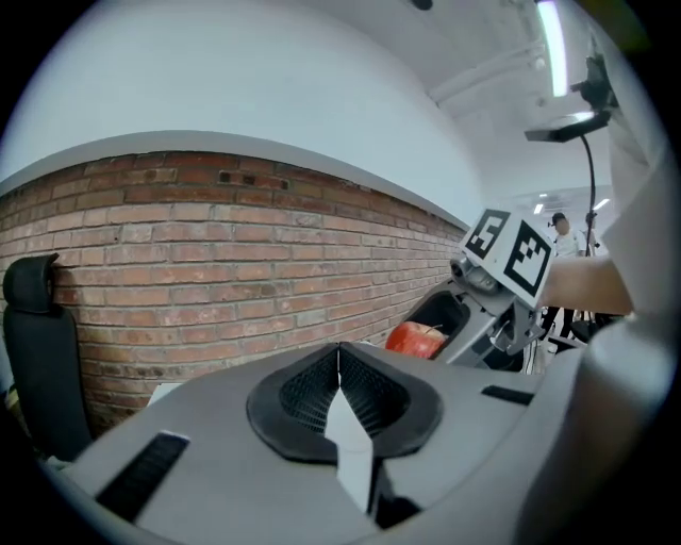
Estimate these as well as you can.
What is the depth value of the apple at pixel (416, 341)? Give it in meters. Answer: 0.153 meters
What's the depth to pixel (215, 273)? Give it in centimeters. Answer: 39.8 centimeters
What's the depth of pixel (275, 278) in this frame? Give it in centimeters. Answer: 49.6 centimeters
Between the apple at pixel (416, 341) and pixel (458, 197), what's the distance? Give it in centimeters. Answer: 150.3 centimeters
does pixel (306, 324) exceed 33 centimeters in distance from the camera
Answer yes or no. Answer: yes
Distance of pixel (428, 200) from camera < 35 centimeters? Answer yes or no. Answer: no
